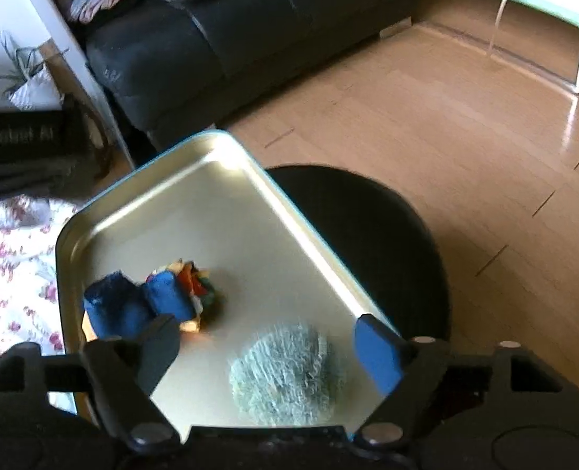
How much more distant from the viewpoint is the surface at <560, 4> than the surface at <242, 152> (cm)? Leave out the unit.
30.5

How much more distant from the viewpoint is the surface at <259, 108> than the surface at <500, 255> (cm)? Leave out the unit.
41.7

How much more distant from the viewpoint is the surface at <63, 89> than the surface at <226, 396> (cm)? Leave out the unit.
70.0

If I'm looking through this camera, how far away is the surface at <317, 36> (cm)? Leave out the unit.
96.2

how far is the surface at <63, 89> from the surface at <560, 4> in real life
Give it in cm. Leave out the unit.
132.9

